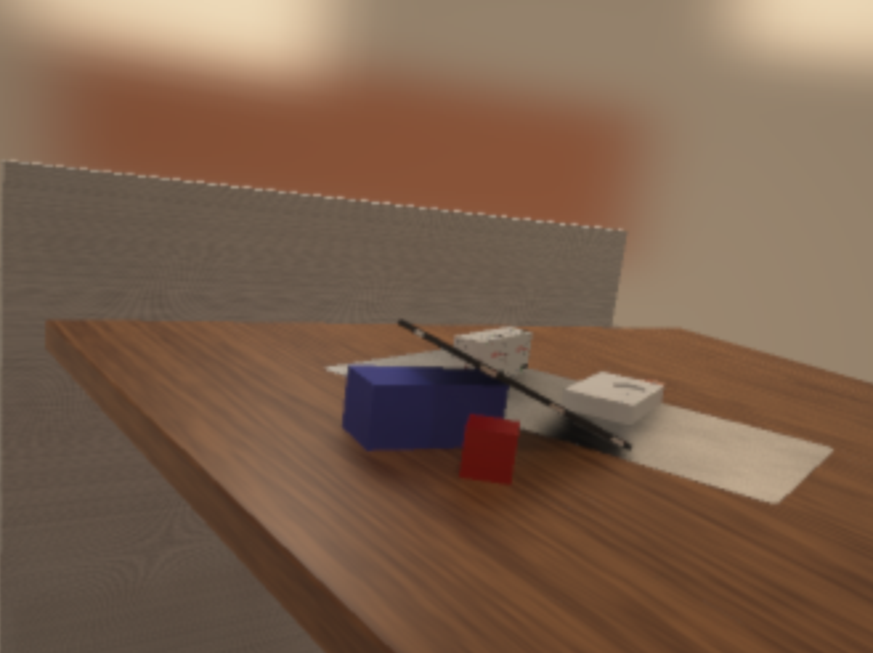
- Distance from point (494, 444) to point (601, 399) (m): 0.216
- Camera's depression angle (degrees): 10
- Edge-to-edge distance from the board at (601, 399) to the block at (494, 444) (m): 0.181
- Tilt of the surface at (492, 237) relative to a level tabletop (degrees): 90
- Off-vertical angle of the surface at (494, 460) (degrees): 0
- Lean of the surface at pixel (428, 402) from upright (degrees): 0
